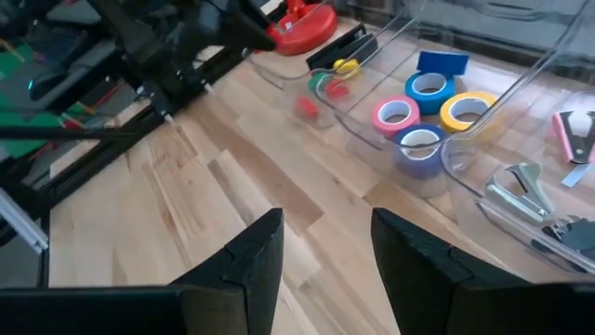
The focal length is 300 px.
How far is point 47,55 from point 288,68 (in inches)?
43.41

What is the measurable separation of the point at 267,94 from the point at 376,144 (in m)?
0.316

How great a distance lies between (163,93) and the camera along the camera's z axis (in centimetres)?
67.4

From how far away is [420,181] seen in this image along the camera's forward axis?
1.160 feet

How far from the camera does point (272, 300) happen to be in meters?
0.086

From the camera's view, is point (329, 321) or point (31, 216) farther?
point (31, 216)

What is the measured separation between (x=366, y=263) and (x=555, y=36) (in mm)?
351

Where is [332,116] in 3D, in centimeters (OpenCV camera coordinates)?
(4.7, -7.9, 47.4)

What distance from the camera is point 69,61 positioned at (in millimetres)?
1033

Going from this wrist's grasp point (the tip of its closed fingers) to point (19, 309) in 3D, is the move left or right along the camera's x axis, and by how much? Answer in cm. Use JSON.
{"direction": "left", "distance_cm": 4.4}

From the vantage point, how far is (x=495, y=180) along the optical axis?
0.320m

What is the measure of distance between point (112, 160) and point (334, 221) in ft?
1.799

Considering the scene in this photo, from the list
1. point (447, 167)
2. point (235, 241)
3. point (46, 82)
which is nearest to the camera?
point (235, 241)

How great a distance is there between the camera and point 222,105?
0.616m

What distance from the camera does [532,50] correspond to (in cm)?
38.1

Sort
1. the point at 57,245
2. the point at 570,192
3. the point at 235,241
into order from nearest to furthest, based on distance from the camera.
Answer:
the point at 235,241 → the point at 570,192 → the point at 57,245

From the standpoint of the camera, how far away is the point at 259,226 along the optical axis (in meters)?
0.088

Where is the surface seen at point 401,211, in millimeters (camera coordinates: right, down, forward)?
(113, 50, 342)

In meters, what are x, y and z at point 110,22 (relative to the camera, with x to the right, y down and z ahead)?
(-0.330, -0.247, 0.510)

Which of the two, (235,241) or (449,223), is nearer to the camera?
(235,241)

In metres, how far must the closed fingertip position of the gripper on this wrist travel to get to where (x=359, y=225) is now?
0.253

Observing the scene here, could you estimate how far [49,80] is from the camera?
99.5cm

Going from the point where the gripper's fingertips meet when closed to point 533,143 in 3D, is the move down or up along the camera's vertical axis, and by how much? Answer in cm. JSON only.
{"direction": "up", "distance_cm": 4.4}

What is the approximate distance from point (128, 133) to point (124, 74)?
534mm

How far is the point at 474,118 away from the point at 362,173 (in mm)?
149

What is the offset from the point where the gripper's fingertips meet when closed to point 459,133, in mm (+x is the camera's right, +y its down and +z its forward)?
(125, -47, 148)

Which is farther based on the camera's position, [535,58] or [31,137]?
[31,137]
